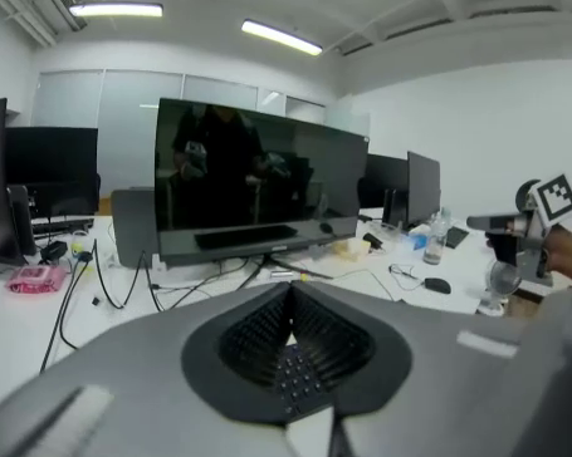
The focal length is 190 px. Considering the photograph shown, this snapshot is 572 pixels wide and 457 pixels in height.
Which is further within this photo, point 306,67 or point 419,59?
point 306,67

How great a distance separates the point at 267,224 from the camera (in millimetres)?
492

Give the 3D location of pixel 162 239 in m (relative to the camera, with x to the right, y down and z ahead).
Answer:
(-0.273, 0.032, 0.383)

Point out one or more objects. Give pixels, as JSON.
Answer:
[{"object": "keys", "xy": [293, 368]}]

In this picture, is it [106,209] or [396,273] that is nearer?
[396,273]

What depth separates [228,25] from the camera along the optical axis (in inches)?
71.39

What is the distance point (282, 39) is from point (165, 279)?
2818 mm

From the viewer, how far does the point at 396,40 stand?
180.9 cm

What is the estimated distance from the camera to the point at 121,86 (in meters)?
1.559

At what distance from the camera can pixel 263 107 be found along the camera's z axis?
2594mm

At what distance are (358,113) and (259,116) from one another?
9.535 ft

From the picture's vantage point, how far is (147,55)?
154.9cm

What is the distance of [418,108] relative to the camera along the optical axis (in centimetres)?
194.1

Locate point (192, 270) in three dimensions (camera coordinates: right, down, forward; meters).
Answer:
(-0.285, 0.138, 0.558)

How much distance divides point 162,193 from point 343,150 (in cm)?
50.0

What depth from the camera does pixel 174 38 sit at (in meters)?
1.591

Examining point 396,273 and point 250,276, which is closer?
point 250,276

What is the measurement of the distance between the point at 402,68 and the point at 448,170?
1.690m
